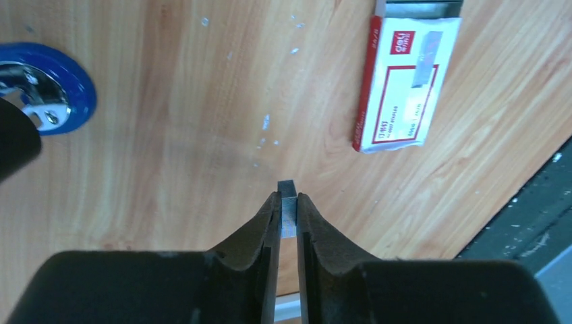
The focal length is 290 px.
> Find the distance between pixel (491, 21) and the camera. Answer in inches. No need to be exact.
I'd say 6 inches.
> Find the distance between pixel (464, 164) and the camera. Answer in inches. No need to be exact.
I'd say 8 inches.
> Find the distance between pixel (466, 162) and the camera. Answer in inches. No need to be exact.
I'd say 8 inches.
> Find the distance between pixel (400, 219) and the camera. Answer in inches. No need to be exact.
I'd say 9 inches.
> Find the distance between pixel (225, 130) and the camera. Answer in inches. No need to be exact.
I'd say 6 inches.
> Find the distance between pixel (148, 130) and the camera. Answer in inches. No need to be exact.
I'd say 6 inches.
